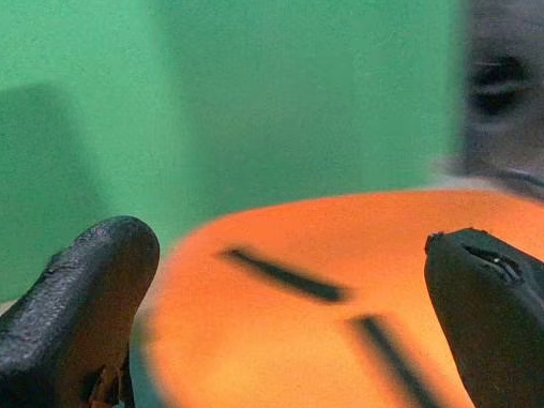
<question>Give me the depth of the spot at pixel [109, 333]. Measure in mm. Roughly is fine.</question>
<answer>about 74 mm</answer>
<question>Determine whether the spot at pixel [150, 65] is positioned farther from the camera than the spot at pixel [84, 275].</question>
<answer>yes</answer>
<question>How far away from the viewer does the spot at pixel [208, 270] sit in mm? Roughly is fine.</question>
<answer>about 275 mm</answer>
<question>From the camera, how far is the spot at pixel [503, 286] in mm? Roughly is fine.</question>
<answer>about 74 mm</answer>
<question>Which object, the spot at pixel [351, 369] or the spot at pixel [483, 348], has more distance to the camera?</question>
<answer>the spot at pixel [351, 369]</answer>
